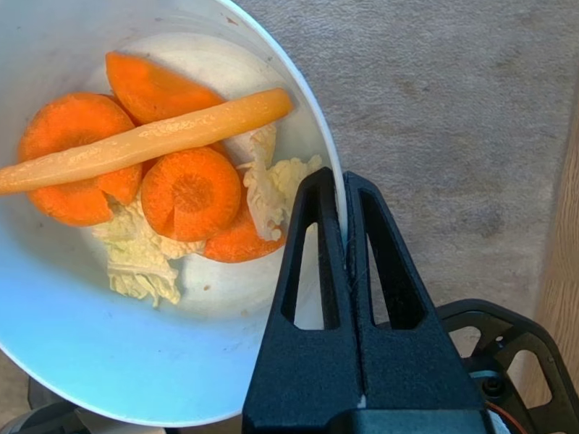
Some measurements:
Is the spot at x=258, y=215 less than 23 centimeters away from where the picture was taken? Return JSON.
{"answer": true}
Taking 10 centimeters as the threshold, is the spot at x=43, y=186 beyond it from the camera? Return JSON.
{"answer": true}
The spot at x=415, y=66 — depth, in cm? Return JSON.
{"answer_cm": 69.3}
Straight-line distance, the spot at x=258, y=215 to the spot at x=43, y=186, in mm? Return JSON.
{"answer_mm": 65}
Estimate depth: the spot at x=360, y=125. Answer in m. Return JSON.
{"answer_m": 0.726}
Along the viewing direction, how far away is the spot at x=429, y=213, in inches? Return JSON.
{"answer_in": 29.4}
